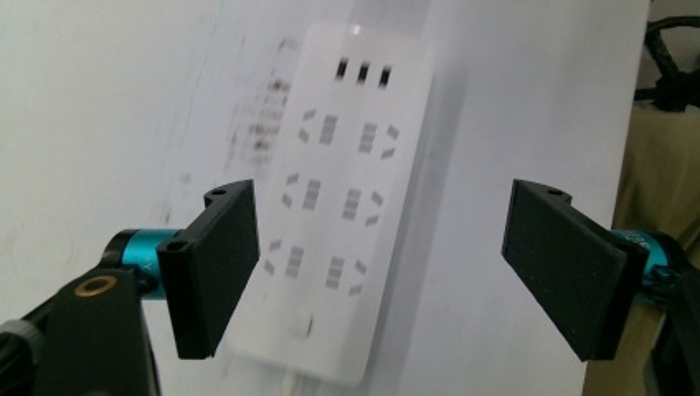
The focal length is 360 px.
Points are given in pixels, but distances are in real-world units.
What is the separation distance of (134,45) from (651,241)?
0.34 metres

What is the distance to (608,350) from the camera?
0.245 feet

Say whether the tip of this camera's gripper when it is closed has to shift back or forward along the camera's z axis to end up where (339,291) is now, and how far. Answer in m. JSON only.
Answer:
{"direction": "forward", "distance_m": 0.099}

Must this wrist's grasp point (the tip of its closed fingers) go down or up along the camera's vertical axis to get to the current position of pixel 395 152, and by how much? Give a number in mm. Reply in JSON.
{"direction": "up", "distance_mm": 35}

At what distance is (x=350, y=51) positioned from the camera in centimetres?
22.9

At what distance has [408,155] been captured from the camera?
218 mm

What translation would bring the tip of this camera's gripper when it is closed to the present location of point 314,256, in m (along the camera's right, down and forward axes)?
(-0.031, 0.028, 0.103)

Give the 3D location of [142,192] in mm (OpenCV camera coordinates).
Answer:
(-153, -4, 263)

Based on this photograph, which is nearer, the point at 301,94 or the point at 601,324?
the point at 601,324

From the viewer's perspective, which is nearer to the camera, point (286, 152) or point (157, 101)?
point (286, 152)

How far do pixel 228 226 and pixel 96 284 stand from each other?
0.03 m

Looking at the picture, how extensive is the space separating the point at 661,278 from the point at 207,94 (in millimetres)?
275

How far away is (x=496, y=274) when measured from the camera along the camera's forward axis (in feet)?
0.76

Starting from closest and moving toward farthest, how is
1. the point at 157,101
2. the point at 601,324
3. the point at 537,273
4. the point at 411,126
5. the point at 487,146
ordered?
the point at 601,324 < the point at 537,273 < the point at 411,126 < the point at 487,146 < the point at 157,101

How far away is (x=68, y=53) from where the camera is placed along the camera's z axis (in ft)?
0.93

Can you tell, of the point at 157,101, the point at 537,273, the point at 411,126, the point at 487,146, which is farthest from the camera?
the point at 157,101

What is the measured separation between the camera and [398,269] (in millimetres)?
238

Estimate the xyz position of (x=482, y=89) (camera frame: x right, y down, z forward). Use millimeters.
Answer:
(92, -75, 248)

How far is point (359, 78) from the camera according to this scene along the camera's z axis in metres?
0.23

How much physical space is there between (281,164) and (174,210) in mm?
96

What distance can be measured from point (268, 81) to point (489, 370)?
9.76 inches

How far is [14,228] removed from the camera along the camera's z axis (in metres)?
0.27

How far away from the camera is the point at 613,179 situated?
0.763 feet

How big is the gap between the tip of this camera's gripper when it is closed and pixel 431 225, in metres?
0.14

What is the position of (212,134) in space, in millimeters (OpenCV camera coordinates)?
(-102, -47, 263)

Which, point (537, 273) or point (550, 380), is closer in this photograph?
point (537, 273)

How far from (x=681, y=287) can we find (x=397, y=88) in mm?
181
